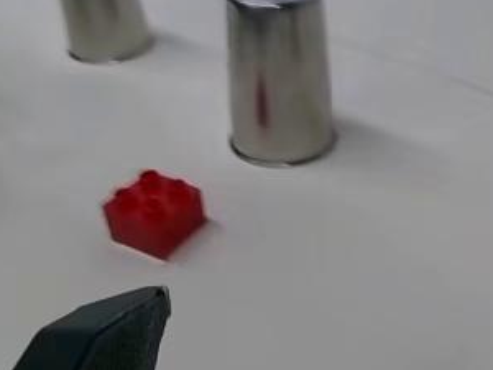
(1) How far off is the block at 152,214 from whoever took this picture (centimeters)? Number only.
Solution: 25.8
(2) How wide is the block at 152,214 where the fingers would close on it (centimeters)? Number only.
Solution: 3.6
